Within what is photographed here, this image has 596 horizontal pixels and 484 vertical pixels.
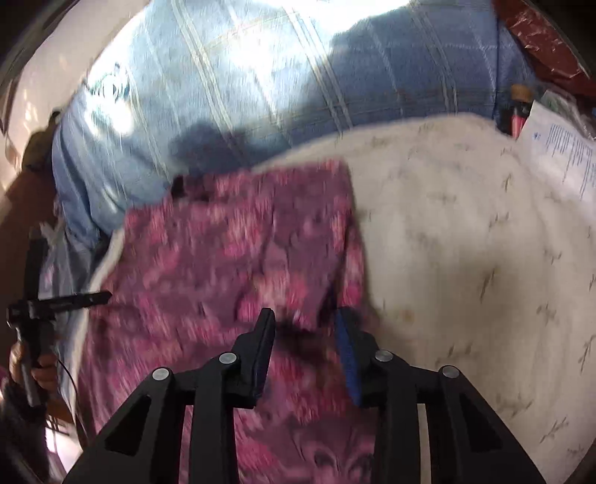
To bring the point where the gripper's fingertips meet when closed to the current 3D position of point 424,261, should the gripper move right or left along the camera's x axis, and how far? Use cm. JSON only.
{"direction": "right", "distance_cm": 7.5}

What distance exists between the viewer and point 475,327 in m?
0.09

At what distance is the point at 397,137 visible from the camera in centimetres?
21.8

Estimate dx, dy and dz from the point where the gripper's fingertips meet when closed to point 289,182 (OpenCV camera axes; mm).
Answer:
(-13, -109, 96)

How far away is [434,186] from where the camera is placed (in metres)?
0.16

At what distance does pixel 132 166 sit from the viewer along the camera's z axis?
1.220 ft

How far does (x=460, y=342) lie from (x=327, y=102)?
1.019 feet

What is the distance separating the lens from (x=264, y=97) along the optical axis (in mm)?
272

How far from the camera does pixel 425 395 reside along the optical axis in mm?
61

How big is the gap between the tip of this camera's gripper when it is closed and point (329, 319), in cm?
1.7

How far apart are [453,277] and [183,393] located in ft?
0.48

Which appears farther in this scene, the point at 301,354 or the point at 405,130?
the point at 405,130

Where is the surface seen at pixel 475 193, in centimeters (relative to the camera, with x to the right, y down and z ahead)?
(13.2, -4.5, 13.2)

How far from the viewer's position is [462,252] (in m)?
0.12

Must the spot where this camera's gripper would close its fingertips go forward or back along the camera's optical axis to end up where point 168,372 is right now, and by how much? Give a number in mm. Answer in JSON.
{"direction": "back", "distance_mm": 65}

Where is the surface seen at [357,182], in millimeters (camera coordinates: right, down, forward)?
(53, -68, 208)

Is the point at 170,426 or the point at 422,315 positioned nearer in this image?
the point at 170,426

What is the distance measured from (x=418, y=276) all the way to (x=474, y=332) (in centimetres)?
4.9

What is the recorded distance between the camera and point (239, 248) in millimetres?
195

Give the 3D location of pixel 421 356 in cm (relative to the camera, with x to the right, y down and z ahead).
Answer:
(6.4, 5.5, 10.2)

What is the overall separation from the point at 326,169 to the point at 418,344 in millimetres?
183

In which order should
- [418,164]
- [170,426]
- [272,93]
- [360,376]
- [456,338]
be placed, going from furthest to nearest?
[272,93]
[418,164]
[456,338]
[360,376]
[170,426]

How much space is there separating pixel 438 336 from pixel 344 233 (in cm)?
9.7

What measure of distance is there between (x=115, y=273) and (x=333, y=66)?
42.6 cm

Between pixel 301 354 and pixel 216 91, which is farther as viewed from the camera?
pixel 216 91

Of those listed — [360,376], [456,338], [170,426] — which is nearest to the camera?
[170,426]

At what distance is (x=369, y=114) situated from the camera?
10.26 inches
